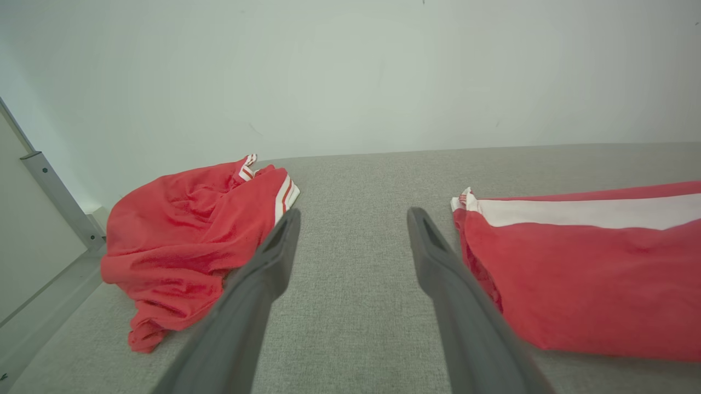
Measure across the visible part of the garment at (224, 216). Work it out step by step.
Real size ≈ 21.8 cm
Edges: (119, 286), (288, 175)
Size in pixels = sqrt((288 - 119)^2 + (286 - 175)^2) = 202 px
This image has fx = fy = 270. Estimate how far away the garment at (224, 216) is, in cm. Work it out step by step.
Distance = focal length * real size / size in pixels = 270 * 21.8 / 202 = 29.1 cm
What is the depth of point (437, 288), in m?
0.08
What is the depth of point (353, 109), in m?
0.62
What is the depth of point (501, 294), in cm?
20.3
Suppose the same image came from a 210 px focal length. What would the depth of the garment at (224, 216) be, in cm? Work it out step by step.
Distance = focal length * real size / size in pixels = 210 * 21.8 / 202 = 22.7 cm
